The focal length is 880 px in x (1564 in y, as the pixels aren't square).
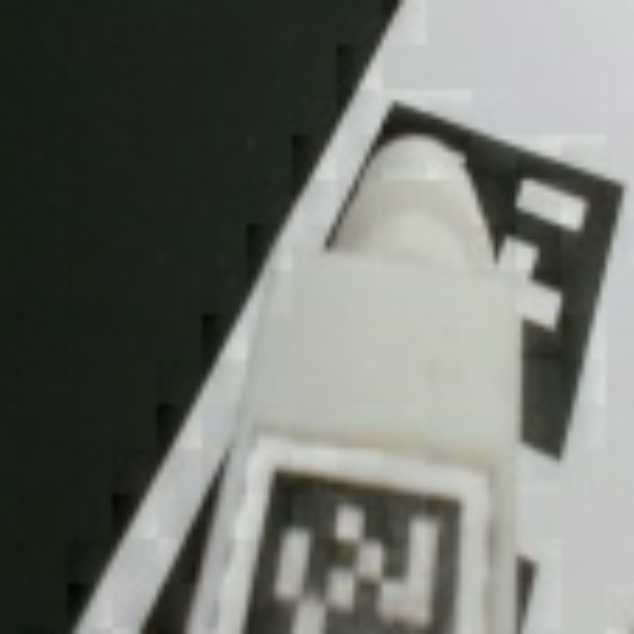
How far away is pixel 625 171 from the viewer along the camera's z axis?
169mm

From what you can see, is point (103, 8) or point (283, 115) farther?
point (103, 8)

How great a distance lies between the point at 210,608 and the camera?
8.4 cm

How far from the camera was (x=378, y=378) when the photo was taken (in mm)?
97

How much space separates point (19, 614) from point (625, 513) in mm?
88

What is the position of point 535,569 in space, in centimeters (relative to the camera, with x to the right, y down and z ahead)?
(3.1, 2.0, 12.4)

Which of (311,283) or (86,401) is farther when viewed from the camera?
(86,401)

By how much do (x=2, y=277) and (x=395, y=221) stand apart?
0.270 feet

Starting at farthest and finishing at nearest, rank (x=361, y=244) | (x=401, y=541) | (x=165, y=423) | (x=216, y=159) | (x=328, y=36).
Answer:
(x=328, y=36) > (x=216, y=159) > (x=165, y=423) > (x=361, y=244) > (x=401, y=541)

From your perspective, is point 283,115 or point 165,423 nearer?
point 165,423

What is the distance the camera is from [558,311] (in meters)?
0.15

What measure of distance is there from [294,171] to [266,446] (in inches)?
3.39

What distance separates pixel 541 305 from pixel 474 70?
0.158ft

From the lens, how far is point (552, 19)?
0.20 meters

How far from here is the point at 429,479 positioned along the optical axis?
0.293 ft

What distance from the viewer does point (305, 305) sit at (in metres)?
0.10

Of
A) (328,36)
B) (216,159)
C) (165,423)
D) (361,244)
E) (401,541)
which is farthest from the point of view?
(328,36)

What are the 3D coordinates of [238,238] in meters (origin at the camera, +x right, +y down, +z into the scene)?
(-0.014, -0.008, 0.167)

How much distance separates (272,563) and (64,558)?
5.7 centimetres

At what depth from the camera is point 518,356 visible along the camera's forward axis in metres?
0.10

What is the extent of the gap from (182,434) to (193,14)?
0.08m

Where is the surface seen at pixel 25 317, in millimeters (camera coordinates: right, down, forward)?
(-51, 0, 160)

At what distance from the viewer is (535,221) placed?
0.534 feet
